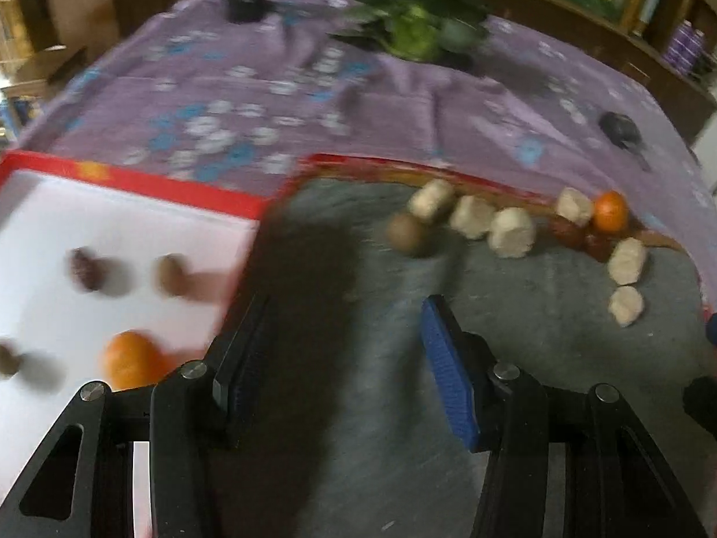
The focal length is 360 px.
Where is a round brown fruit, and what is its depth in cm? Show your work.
Location: (408, 236)
Edges: (399, 251), (419, 220)
Size in pixels = sqrt((419 - 399)^2 + (251 - 220)^2) = 37 px
Physical size ≈ 2.1 cm
Depth = focal length * physical size / size in pixels = 360 * 2.1 / 37 = 20.4 cm
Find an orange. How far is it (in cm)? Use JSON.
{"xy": [610, 210], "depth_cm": 21.5}
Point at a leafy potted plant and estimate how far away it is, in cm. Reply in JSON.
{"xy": [421, 11], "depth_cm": 32.3}
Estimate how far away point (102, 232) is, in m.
0.191
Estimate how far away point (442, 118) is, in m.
0.307
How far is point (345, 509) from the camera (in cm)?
11.8
